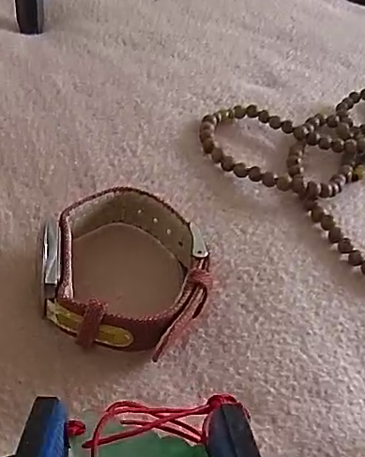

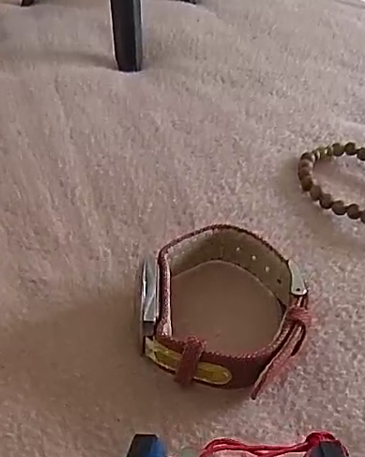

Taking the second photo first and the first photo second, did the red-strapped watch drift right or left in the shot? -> Left.
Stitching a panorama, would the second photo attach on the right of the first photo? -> No.
